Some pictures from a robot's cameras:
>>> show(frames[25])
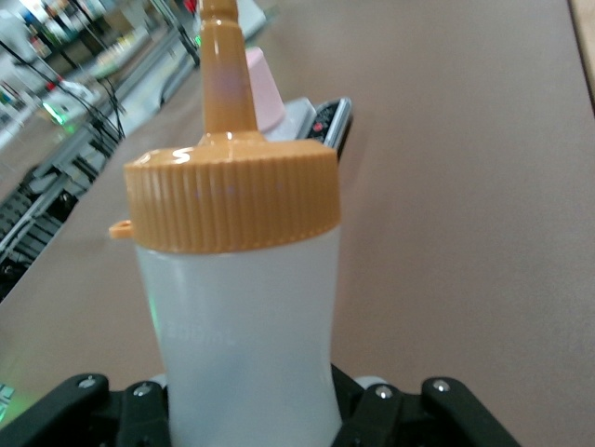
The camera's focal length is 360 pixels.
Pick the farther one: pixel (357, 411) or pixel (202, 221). Pixel (357, 411)
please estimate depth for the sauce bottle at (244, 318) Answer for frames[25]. 0.079m
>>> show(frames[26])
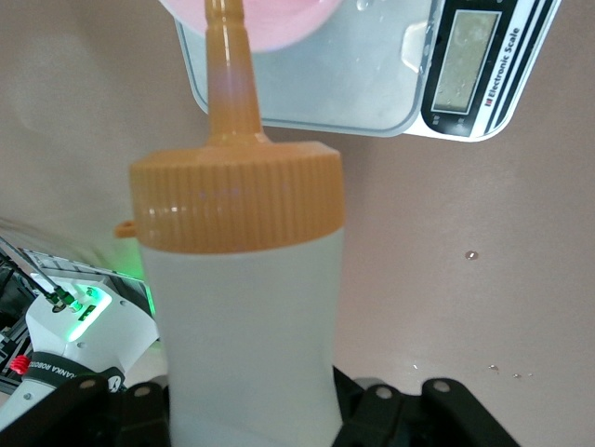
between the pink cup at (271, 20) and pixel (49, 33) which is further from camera Pixel (49, 33)
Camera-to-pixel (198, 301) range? 0.078m
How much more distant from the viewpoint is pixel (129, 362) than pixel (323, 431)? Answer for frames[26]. 0.466m
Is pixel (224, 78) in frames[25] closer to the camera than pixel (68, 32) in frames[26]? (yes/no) Yes
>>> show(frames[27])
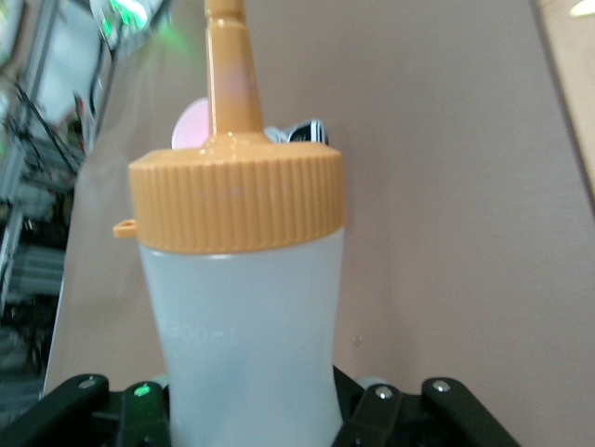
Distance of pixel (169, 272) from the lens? 0.075m
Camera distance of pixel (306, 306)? 0.082m
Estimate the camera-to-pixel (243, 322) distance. 0.076m
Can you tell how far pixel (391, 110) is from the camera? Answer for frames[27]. 0.419m
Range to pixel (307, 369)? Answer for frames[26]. 0.097m
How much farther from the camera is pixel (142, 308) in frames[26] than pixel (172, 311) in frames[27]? 0.508m
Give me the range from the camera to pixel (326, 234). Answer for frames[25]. 0.083m
